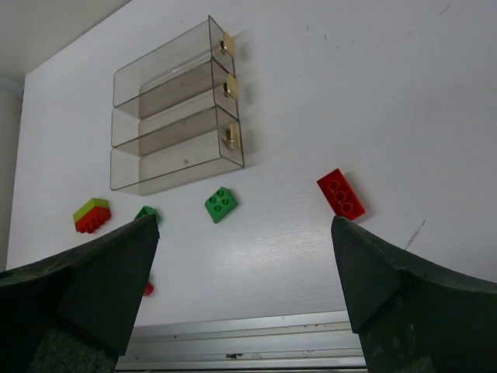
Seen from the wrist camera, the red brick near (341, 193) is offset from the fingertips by 10.9 centimeters right.
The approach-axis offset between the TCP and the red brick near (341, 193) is 14.8 centimeters.
